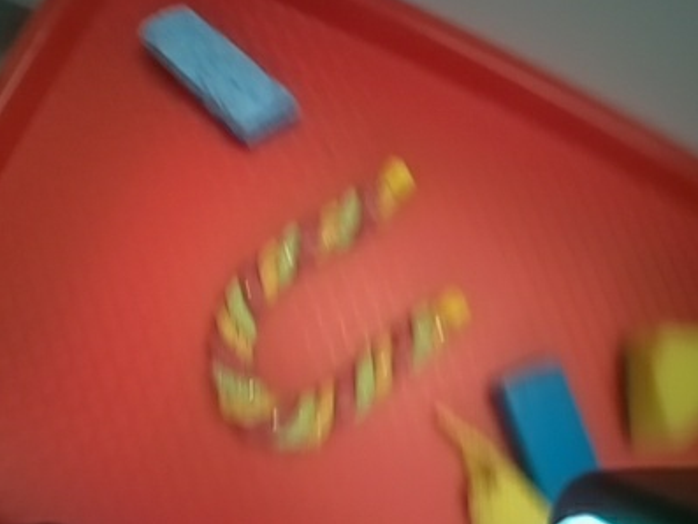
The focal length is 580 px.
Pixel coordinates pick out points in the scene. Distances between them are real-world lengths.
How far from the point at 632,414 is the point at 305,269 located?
15.7cm

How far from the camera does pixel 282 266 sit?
9.62 inches

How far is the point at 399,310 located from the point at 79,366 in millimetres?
140

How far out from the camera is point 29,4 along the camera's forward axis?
0.929 feet

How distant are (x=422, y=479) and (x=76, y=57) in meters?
0.247

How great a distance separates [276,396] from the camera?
0.781 feet

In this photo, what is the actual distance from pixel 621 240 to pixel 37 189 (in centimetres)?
26.9

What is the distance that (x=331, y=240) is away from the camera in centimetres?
25.0

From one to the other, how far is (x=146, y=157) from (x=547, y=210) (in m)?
0.186

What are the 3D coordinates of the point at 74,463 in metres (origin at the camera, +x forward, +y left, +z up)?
(0.229, 0.115, -0.083)

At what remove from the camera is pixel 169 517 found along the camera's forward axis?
228 mm

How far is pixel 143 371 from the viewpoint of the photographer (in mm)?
241

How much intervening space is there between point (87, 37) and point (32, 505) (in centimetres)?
21.1

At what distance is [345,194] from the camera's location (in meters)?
0.268

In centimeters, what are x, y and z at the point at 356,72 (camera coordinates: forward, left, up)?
(28.4, -0.3, 8.9)

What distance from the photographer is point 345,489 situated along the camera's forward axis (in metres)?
0.238

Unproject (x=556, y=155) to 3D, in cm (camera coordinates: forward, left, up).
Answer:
(28.5, -10.0, 5.1)

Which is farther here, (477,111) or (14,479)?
(477,111)

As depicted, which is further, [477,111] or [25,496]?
[477,111]

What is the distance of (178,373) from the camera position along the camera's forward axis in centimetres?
24.2
